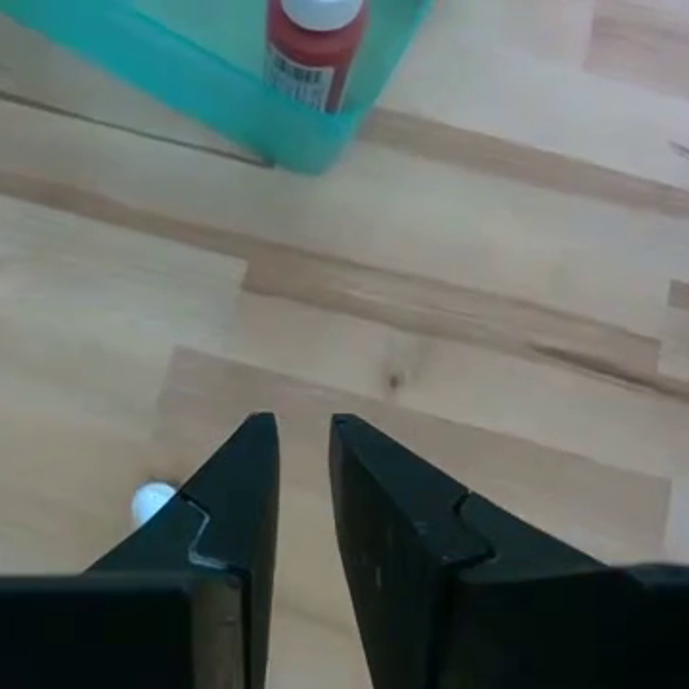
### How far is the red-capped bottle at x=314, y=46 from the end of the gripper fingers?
15 centimeters, roughly.

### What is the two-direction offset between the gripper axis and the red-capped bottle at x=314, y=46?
It's 1 centimeter to the right and 7 centimeters up in the gripper's frame.

